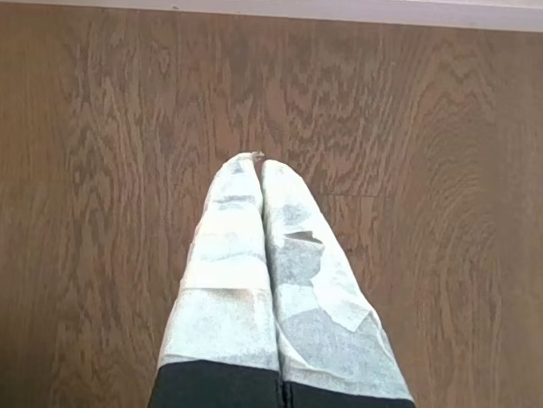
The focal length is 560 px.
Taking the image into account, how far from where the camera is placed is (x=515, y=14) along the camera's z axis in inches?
28.41

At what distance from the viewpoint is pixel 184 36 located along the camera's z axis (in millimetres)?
694

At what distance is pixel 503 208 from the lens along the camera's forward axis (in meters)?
0.720

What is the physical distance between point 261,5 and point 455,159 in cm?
30.3

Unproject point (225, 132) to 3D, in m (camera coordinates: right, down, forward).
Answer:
(-0.057, -0.087, 0.686)

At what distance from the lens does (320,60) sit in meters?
0.712

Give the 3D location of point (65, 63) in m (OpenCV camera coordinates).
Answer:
(-0.255, -0.174, 0.670)

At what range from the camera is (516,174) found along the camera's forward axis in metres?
0.727

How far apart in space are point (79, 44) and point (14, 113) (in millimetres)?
118

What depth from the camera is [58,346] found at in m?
0.626

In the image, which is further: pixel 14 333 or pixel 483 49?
pixel 483 49

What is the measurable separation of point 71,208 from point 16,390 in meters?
0.218

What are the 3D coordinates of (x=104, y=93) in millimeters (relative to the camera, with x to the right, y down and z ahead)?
(-205, -135, 672)

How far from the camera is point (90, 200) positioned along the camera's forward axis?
0.652m

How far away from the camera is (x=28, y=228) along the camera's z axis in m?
0.637

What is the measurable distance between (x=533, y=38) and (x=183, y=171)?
18.66 inches

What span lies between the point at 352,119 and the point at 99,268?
0.356 meters

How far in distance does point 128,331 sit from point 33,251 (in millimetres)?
147

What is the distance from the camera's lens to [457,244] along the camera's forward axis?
706 mm
